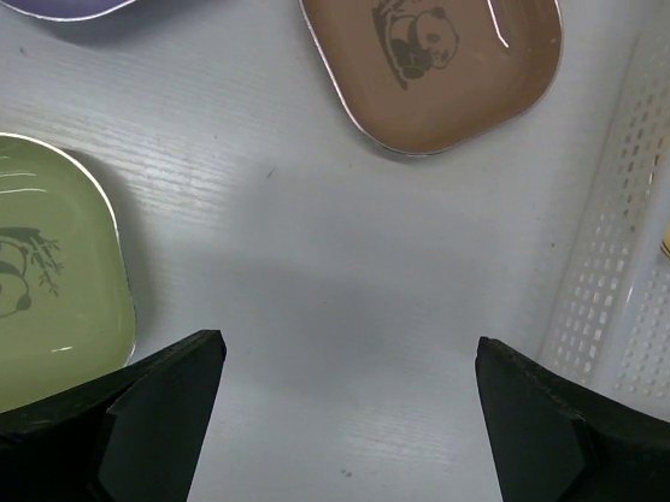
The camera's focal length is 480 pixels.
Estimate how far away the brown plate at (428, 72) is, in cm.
29.8
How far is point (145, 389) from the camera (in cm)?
10.0
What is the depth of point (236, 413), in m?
0.31
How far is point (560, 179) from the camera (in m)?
0.34
